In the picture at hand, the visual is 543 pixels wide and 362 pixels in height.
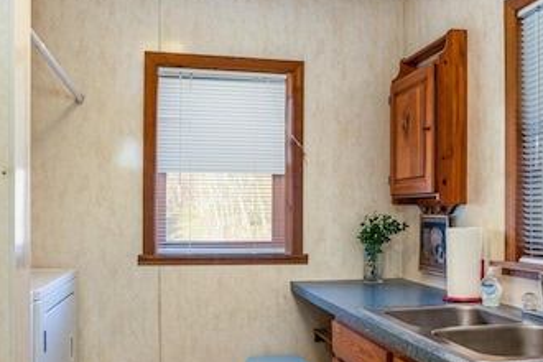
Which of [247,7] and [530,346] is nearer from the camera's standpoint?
[530,346]

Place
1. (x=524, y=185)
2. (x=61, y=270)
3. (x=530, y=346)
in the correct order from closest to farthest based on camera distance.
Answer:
(x=530, y=346) < (x=524, y=185) < (x=61, y=270)

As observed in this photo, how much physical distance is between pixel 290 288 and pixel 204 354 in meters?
0.59

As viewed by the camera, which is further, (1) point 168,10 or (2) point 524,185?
(1) point 168,10

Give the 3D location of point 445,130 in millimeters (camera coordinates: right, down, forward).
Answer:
(811, -233, 2825)

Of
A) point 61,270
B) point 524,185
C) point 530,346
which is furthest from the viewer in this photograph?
point 61,270

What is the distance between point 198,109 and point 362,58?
1020 millimetres

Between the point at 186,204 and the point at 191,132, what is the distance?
405mm

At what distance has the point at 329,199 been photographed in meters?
3.58

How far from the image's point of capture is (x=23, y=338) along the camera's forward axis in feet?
5.55

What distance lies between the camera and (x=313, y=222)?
11.7 feet

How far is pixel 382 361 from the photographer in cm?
209

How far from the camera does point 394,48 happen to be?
12.0 ft

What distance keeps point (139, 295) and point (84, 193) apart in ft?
2.04

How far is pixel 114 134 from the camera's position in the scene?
3.39 meters

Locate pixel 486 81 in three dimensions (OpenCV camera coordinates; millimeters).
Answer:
(950, -439, 2665)

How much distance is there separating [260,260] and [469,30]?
1.66 m

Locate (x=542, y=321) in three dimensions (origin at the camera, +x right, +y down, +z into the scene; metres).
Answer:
(0.92, 0.48, 2.03)

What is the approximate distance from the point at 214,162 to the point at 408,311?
1516mm

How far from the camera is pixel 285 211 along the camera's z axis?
358cm

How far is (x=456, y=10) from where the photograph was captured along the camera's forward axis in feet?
9.72

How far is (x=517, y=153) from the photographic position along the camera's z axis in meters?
2.41

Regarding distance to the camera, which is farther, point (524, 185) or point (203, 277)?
point (203, 277)
